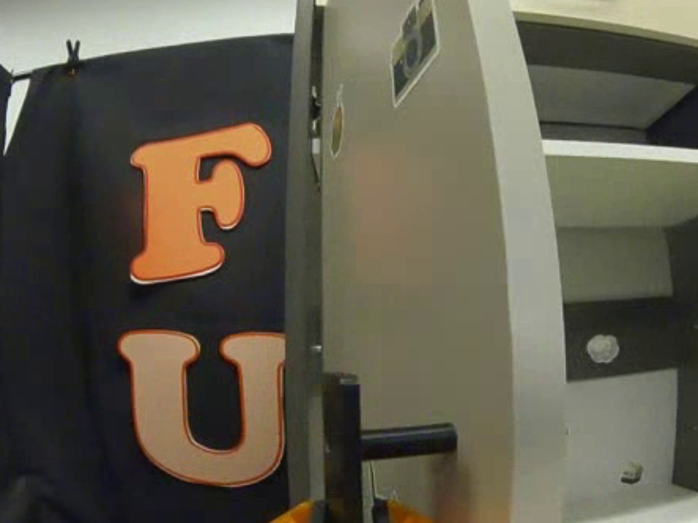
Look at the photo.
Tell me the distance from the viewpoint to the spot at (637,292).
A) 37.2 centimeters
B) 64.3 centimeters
B
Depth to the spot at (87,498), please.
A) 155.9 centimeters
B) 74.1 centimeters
B
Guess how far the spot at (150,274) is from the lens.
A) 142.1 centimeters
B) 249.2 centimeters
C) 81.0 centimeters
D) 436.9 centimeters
C
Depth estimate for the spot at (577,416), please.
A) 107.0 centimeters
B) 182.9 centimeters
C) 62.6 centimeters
C
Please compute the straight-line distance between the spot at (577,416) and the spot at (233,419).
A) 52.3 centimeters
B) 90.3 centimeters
A
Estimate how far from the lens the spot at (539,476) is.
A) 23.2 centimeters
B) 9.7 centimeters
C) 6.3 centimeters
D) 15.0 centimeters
B
